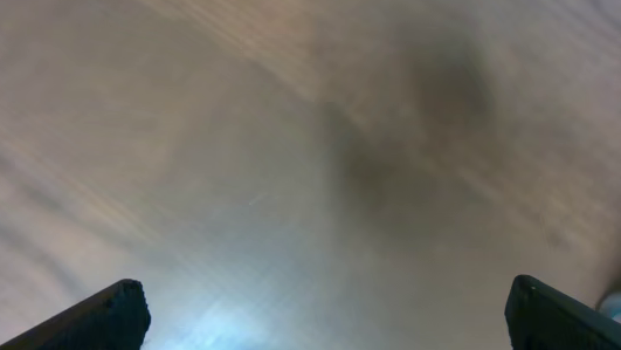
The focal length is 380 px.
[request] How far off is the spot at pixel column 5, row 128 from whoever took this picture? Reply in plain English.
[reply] Close to 33.6 cm.
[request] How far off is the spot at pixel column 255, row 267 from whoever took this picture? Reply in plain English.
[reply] Close to 31.2 cm.
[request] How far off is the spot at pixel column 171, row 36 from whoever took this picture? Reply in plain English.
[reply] Close to 35.1 cm.
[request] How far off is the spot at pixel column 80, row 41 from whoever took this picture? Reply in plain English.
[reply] Close to 35.1 cm.
